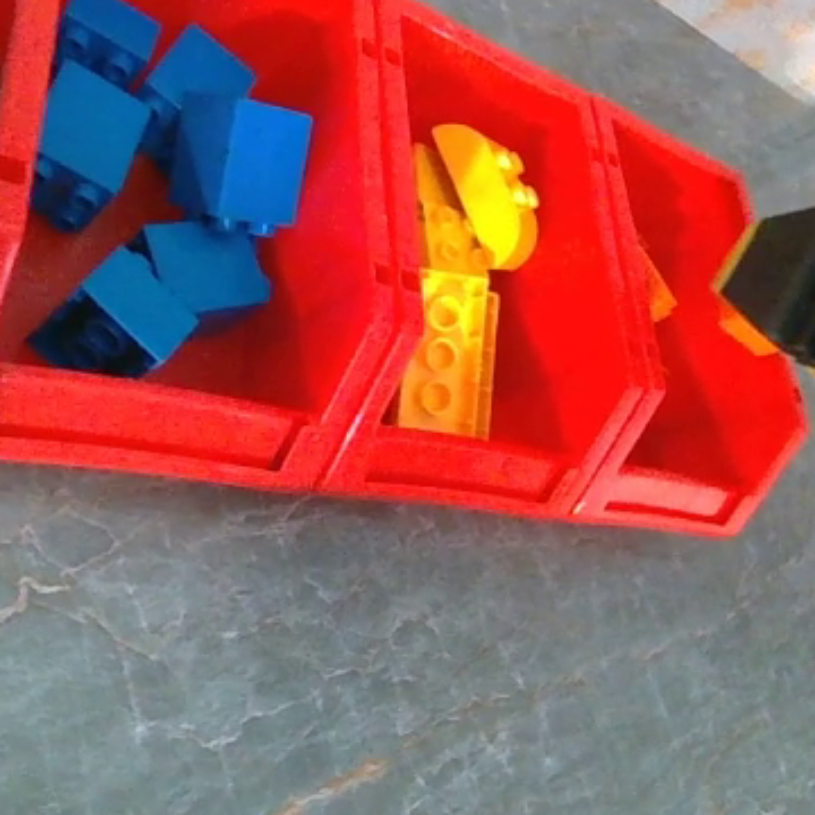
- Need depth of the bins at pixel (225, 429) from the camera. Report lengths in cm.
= 26.5
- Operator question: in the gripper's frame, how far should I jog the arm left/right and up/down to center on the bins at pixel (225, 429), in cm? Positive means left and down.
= [4.7, 7.6]
